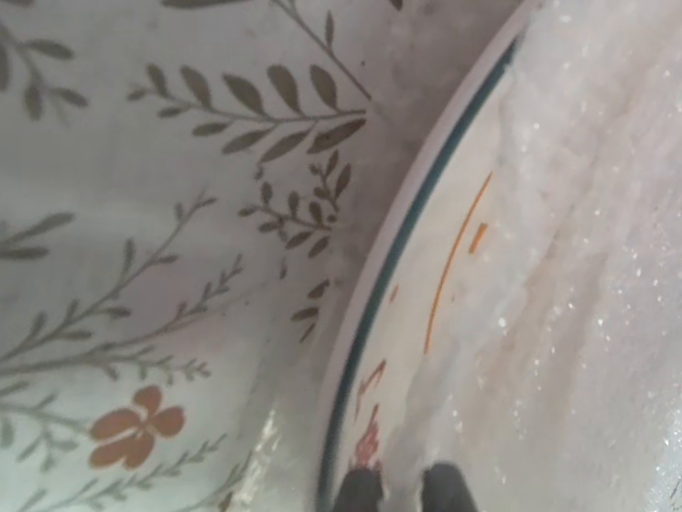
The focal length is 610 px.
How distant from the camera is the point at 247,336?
0.108 m

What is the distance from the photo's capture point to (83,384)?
0.094 metres

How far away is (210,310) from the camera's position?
0.331ft

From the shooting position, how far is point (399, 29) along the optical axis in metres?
0.098

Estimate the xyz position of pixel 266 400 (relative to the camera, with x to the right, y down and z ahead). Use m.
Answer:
(-0.012, 0.023, 0.118)

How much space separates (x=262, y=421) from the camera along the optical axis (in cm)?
12.1

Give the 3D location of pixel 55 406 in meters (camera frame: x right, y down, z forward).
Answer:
(-0.038, 0.018, 0.094)

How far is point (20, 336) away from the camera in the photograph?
86 millimetres

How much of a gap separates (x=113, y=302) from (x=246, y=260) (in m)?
0.020

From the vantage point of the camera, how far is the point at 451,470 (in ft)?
0.309

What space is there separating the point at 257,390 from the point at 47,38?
0.216 feet

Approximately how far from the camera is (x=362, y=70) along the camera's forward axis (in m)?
0.097

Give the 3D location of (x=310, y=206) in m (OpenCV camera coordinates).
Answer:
(-0.005, -0.008, 0.104)

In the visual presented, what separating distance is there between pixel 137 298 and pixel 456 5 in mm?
67

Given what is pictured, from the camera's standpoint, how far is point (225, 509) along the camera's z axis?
0.127 m
